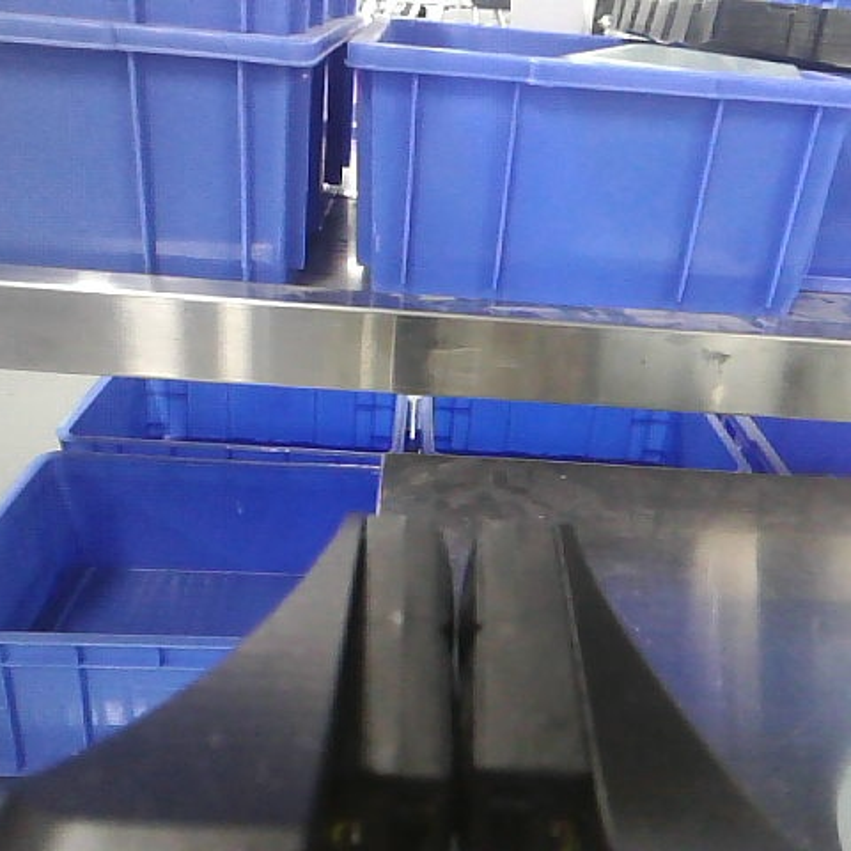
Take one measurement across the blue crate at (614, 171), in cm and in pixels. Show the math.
Actual span ≈ 31.8 cm
Edge pixels: (361, 152), (826, 188)
Apparent span = √((826 − 361)² + (188 − 152)²) = 466 px
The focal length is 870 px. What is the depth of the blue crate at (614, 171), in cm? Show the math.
Depth = focal length × actual span ÷ apparent span = 870 × 31.8 ÷ 466 = 59.4 cm
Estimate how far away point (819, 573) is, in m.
0.509
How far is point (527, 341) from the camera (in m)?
0.569
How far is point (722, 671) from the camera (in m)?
0.429
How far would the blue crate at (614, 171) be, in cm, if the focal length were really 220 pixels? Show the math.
Depth = focal length × actual span ÷ apparent span = 220 × 31.8 ÷ 466 = 15.0 cm
